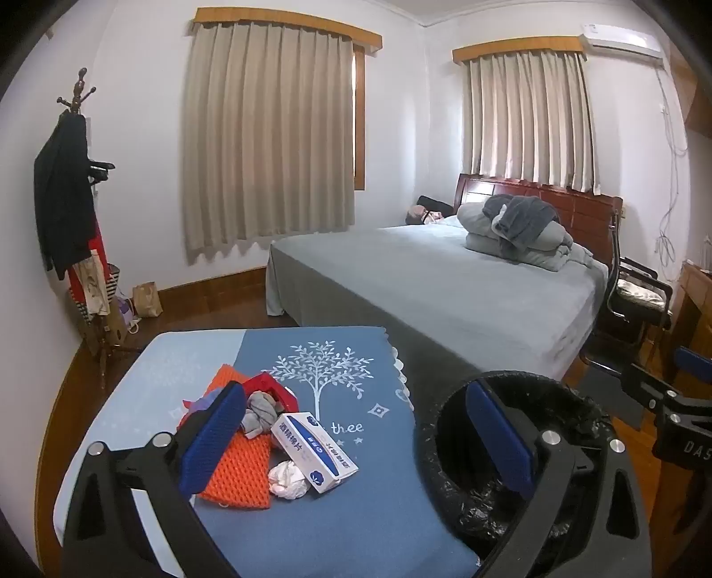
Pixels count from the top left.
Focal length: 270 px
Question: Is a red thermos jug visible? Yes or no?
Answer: no

